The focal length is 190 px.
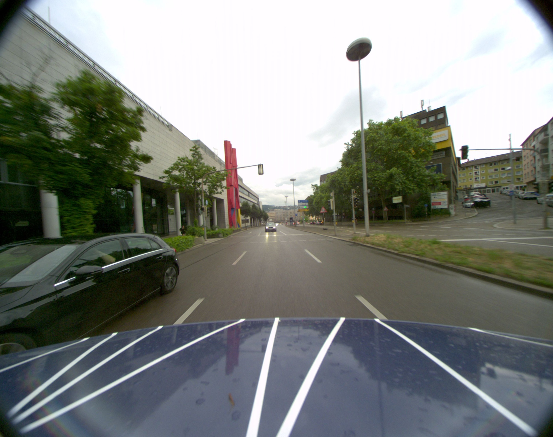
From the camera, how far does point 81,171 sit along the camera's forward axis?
7.98m

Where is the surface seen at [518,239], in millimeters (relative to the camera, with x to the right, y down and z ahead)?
(12953, 1016, 10436)

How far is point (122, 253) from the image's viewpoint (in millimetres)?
3290

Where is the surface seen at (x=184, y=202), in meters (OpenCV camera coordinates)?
(-23.38, -4.58, 48.90)

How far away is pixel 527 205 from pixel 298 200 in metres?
37.2

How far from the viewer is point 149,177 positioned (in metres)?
20.7

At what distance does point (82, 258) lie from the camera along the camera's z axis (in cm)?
275

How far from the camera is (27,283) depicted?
3.10 m

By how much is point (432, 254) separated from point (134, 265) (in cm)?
861

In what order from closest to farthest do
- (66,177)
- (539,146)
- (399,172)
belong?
1. (66,177)
2. (399,172)
3. (539,146)

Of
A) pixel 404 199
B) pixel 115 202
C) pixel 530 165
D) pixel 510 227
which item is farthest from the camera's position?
pixel 530 165

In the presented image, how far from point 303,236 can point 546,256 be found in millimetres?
13662

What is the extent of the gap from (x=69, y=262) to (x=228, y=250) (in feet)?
26.0

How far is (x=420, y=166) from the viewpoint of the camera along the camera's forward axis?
3069 centimetres

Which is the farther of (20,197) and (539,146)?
(539,146)

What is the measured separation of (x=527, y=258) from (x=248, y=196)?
2940 inches

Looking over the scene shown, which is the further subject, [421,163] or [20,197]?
[421,163]

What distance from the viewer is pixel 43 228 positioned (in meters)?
14.4

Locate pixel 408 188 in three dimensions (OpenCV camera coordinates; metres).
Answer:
(20.45, -4.98, 30.42)

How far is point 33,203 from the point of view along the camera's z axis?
1221cm

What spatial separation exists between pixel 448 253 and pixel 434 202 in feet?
108

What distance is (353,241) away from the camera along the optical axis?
11.7 metres

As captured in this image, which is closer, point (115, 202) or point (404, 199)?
point (115, 202)
